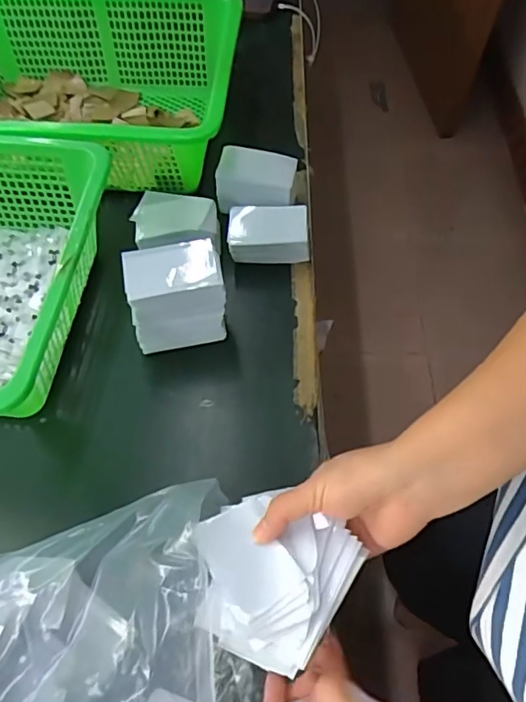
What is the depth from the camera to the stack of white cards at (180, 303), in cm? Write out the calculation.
Opposite edges: (167, 245), (184, 348)
Physical size parallel to the image plane ≈ 10.7 cm
Size in pixels = √((184 − 167)² + (348 − 245)²) = 104 px
Focal length ≈ 520 px
Depth = focal length × physical size ÷ size in pixels = 520 × 10.7 ÷ 104 = 53.5 cm
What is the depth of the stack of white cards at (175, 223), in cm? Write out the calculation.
Opposite edges: (129, 220), (219, 225)
Physical size parallel to the image plane ≈ 10.7 cm
Size in pixels = √((219 − 129)² + (225 − 220)²) = 90 px
Depth = focal length × physical size ÷ size in pixels = 520 × 10.7 ÷ 90 = 61.8 cm
